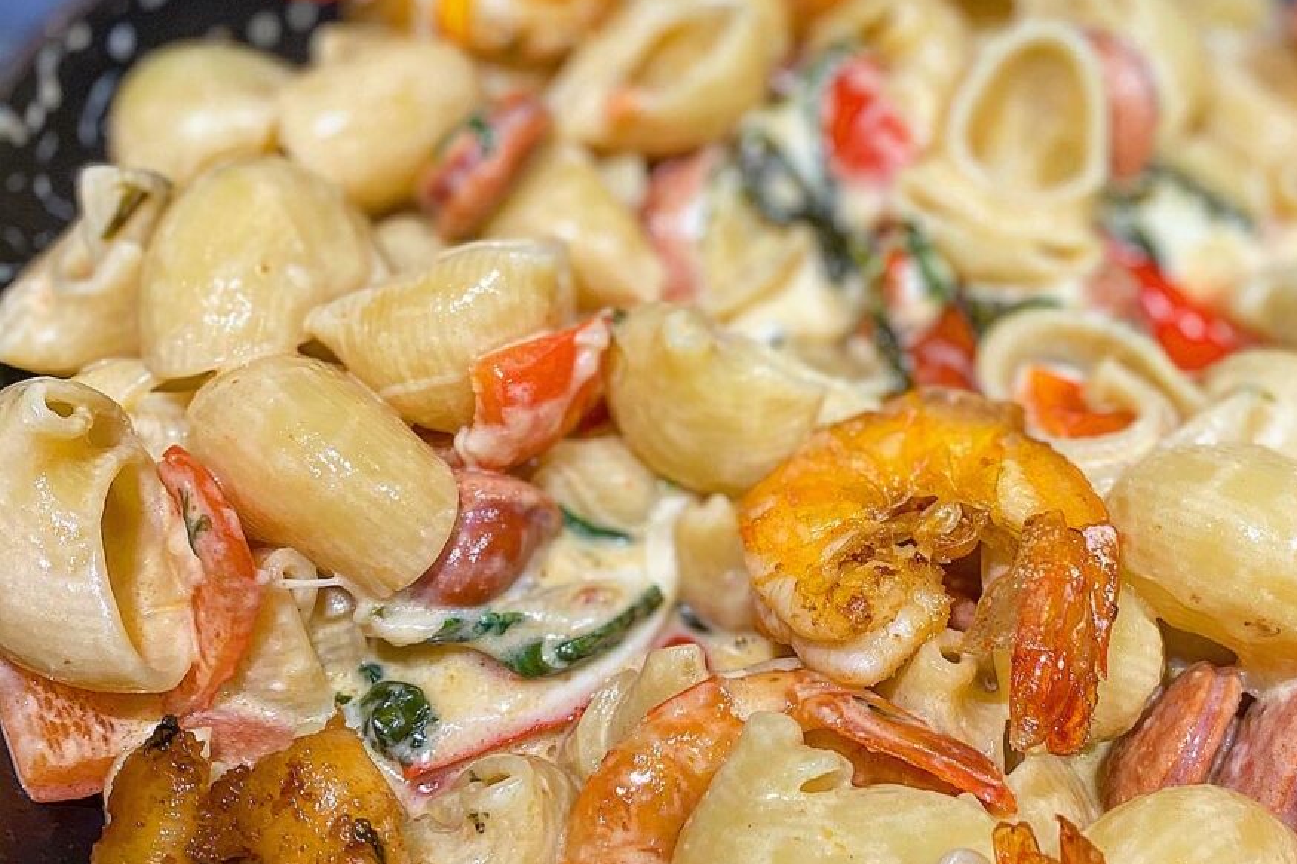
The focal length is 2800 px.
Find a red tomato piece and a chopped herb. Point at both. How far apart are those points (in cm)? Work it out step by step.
Red tomato piece: at (534, 394), depth ≈ 33.2 cm
Chopped herb: at (580, 643), depth ≈ 33.2 cm
Gap across the image ≈ 3.0 cm
Depth gap = 33.2 − 33.2 = 0.0 cm
Distance = √(gap across the image² + depth gap²) = √(3.0² + 0.0²) = 3.0 cm
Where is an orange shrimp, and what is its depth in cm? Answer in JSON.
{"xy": [684, 775], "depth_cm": 30.6}
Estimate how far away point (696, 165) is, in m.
0.40
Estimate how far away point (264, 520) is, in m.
0.32
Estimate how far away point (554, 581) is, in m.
0.34
